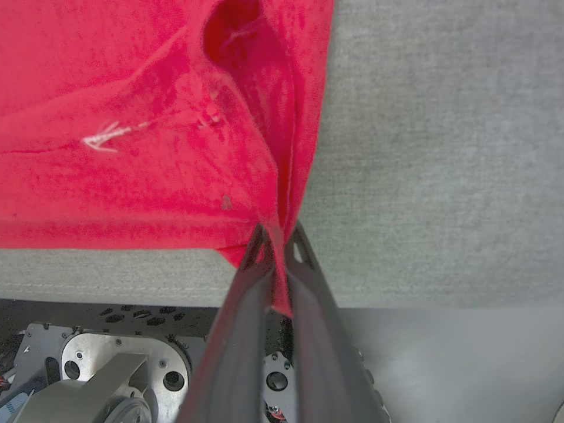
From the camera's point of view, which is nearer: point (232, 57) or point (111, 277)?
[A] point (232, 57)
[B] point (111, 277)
[A] point (232, 57)
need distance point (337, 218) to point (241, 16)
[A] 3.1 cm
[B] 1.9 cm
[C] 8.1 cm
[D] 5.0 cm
[C] 8.1 cm
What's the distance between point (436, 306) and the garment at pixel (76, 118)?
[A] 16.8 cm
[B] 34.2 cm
[A] 16.8 cm
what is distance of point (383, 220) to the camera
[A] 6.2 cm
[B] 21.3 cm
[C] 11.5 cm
[C] 11.5 cm
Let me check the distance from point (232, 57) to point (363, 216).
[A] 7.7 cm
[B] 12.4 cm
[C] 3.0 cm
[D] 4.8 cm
[A] 7.7 cm
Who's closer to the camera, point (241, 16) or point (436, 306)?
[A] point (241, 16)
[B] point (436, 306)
[A] point (241, 16)
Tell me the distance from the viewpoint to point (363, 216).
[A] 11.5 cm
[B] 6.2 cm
[A] 11.5 cm
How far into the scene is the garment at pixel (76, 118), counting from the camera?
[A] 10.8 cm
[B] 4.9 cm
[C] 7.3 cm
[A] 10.8 cm
